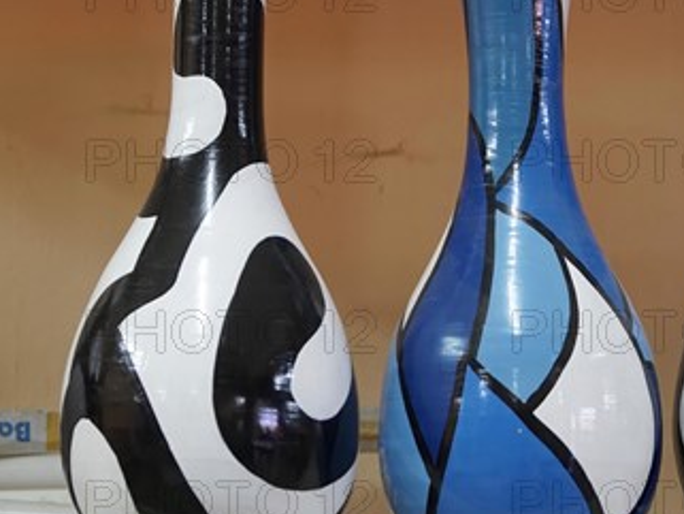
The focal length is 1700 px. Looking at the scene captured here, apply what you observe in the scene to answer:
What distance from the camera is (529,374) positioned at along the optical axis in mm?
618

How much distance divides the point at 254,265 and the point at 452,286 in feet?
0.25

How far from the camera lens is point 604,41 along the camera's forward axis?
3.06 feet

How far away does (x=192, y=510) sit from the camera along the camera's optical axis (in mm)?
603

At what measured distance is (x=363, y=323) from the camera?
0.91 meters

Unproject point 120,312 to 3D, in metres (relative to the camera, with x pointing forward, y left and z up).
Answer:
(0.63, 0.08, -0.02)

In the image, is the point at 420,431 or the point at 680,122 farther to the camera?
the point at 680,122

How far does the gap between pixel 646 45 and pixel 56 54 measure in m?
0.32

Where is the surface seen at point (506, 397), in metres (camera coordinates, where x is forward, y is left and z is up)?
(0.62, -0.06, -0.05)

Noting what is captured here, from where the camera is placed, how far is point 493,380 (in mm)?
620

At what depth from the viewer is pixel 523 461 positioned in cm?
61

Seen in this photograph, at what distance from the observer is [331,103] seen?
0.92m

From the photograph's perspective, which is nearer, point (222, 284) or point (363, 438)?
point (222, 284)

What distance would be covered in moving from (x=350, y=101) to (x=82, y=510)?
364 mm

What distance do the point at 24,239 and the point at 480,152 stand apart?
335mm

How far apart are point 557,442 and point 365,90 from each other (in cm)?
36

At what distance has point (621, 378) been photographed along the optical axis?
2.06 ft

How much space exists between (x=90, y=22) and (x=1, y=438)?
23cm

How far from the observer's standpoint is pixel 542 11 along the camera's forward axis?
67cm

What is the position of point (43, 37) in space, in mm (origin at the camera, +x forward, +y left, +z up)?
(926, 164, 121)

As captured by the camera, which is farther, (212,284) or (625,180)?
(625,180)
